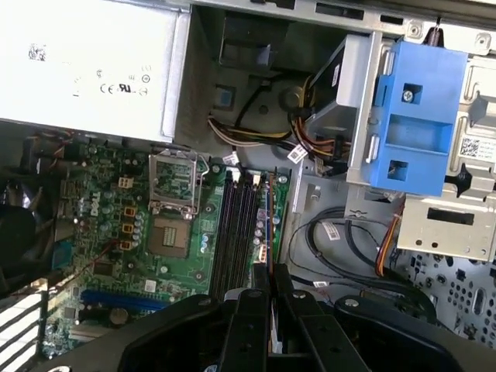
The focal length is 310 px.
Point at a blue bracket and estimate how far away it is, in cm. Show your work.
Pixel: (417, 98)
Endpoints: (400, 191), (427, 46)
Span in pixels = √((427 − 400)² + (191 − 46)²) = 147 px
Real span ≈ 8.1 cm
Distance from the camera = focal length × real span / span in pixels = 310 × 8.1 / 147 = 17.1 cm
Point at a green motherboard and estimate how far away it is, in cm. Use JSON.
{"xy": [136, 256], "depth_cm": 33.4}
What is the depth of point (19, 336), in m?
0.31
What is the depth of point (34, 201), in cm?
24.8
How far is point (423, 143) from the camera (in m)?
0.18
